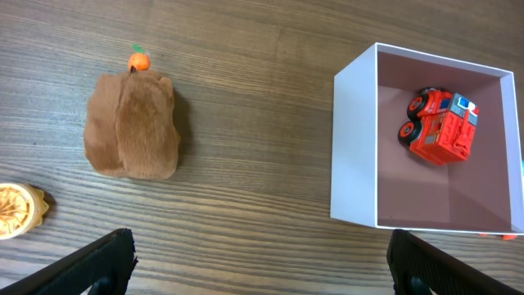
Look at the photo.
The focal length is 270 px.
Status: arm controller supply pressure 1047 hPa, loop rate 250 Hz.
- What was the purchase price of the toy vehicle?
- The photo cannot tell.
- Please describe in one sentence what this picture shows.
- A gripper is positioned above a wooden surface holding a brown fuzzy object, a small orange item with a green top, a round pale yellow item, and an open white box with a red toy vehicle inside.
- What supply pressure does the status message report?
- 1047 hPa
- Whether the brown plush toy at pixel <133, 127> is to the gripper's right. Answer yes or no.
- No
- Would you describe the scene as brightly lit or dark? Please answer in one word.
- Bright
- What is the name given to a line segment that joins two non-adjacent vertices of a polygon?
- Such a line segment is called a diagonal.
